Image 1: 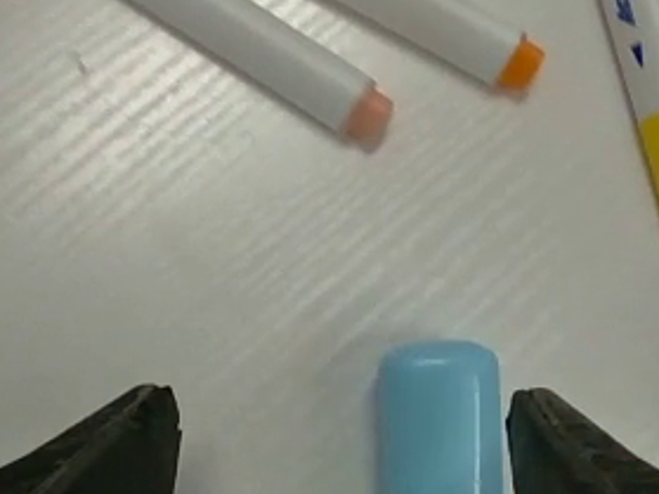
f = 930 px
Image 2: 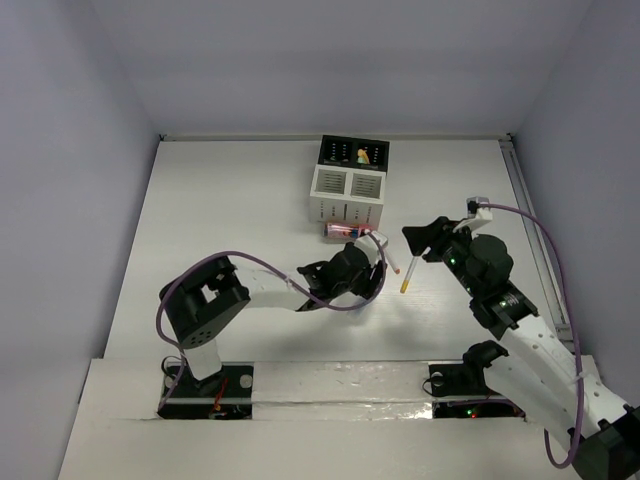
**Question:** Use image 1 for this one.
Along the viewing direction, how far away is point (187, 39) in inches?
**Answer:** 7.7 inches.

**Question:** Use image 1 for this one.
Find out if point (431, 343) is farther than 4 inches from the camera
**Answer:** Yes.

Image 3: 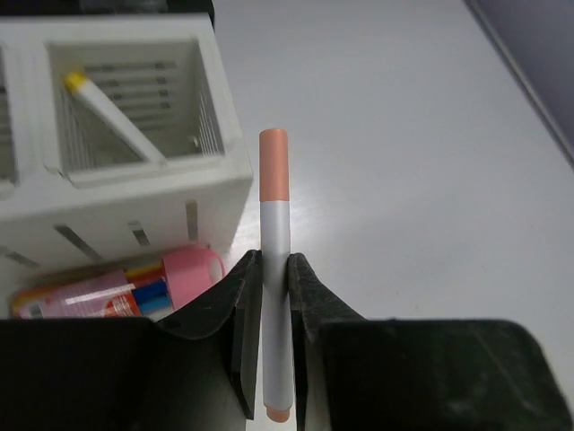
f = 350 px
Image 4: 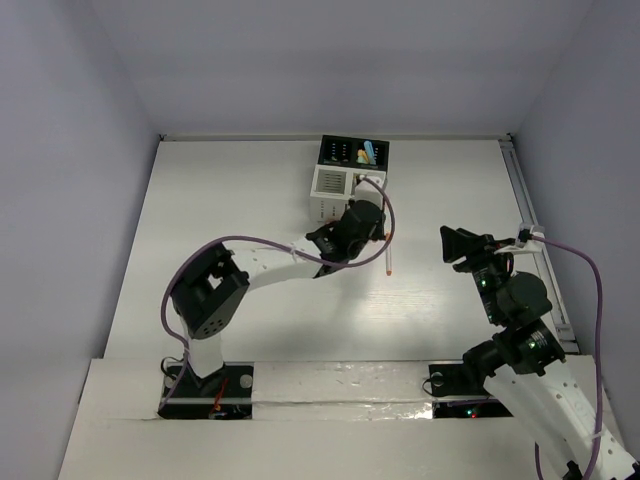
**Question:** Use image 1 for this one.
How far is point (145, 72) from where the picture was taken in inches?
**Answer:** About 7.6 inches from the camera.

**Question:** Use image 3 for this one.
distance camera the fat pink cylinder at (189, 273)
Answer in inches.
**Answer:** Close to 9.4 inches.

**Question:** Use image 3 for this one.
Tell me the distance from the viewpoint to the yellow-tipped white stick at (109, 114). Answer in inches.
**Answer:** 7.6 inches or so.

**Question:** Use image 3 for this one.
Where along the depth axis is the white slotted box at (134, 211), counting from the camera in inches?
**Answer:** It's 6.9 inches away.

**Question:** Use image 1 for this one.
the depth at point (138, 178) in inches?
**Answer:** Close to 7.5 inches.

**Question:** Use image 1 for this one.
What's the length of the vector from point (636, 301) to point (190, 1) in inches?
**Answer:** About 4.4 inches apart.

